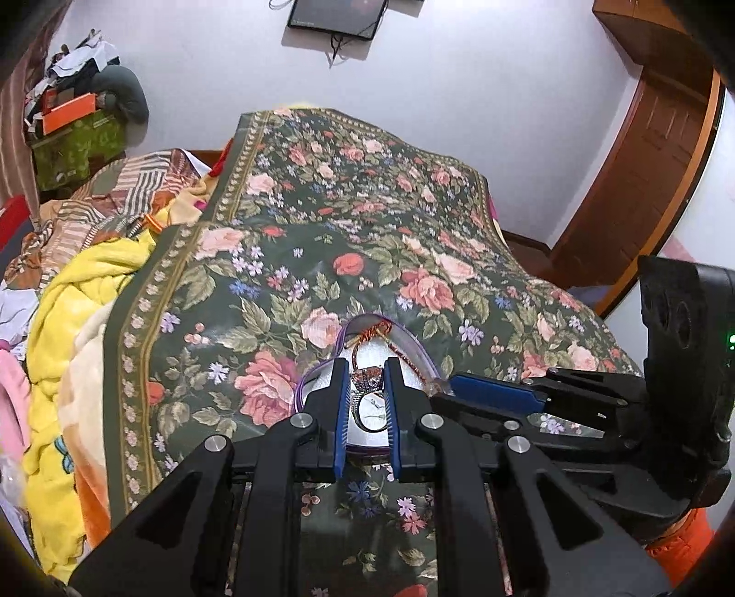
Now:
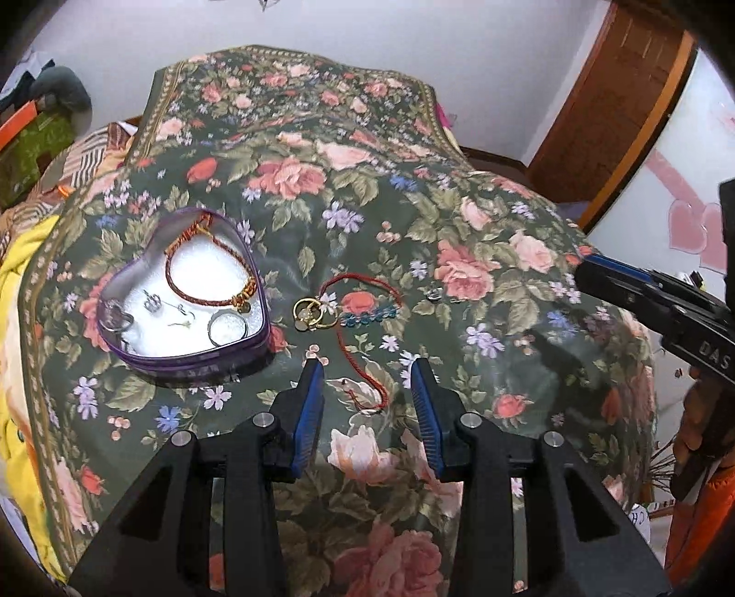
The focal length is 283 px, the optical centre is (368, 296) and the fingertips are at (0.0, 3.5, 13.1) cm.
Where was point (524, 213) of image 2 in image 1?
[578, 327]
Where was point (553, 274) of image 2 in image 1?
[595, 376]
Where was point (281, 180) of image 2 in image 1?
[424, 292]
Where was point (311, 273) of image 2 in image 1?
[451, 376]
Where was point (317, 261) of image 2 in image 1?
[454, 366]
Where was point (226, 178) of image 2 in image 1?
[376, 281]
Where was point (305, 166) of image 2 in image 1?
[435, 279]
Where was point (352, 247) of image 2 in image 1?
[475, 357]
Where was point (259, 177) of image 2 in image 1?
[406, 285]
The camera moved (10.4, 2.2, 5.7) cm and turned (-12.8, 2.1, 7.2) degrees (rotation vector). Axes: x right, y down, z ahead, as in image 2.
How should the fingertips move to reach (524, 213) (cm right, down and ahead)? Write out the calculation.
Same point in image 1: (578, 327)
Lens distortion: too large to triangulate
Depth by eye ≈ 24.4 cm
Right of the camera ≈ 15.6 cm
Down from the camera ≈ -8.3 cm
Offset = (right, down, depth) − fingertips = (15.6, -8.3, 24.4) − (0.0, 3.5, 13.1) = (15.6, -11.8, 11.3) cm
Between the fingers? no
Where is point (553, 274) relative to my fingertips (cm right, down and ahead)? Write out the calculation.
Same point in image 1: (595, 376)
Lens distortion: too large to triangulate
Depth by eye ≈ 20.1 cm
Right of the camera ≈ 15.5 cm
Down from the camera ≈ -1.8 cm
Offset = (right, down, depth) − fingertips = (15.5, -1.8, 20.1) − (0.0, 3.5, 13.1) = (15.5, -5.3, 7.0) cm
Between the fingers? no
